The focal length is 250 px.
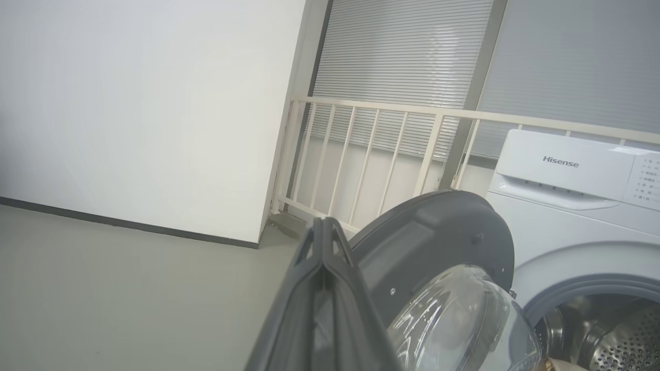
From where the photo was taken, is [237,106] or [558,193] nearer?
[558,193]

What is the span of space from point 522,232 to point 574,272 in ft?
0.311

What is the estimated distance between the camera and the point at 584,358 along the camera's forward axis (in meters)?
0.439

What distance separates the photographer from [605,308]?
413 millimetres

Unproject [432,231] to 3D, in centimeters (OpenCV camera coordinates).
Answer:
(10.3, 5.2, 25.0)

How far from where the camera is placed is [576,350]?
1.459ft

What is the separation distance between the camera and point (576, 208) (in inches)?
15.93

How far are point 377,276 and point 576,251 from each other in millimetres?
409

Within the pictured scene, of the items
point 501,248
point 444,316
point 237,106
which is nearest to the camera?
point 444,316

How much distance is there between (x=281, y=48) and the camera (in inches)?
53.05

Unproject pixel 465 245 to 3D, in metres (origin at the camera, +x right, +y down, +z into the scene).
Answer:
(0.154, 0.075, 0.282)

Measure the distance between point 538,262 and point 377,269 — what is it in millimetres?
389

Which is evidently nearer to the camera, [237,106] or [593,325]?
[593,325]

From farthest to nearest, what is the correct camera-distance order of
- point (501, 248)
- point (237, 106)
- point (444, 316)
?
point (237, 106) → point (501, 248) → point (444, 316)

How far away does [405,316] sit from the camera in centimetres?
23.5

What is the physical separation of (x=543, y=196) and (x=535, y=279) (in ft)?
0.492

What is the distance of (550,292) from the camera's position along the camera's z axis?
423mm

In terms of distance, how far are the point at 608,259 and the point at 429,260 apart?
0.366 meters

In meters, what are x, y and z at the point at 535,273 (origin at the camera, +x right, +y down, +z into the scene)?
(0.368, 0.168, 0.435)

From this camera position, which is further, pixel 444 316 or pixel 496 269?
pixel 496 269

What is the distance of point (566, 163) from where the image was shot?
404mm

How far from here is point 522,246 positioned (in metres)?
0.447

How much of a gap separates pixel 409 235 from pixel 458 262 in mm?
79
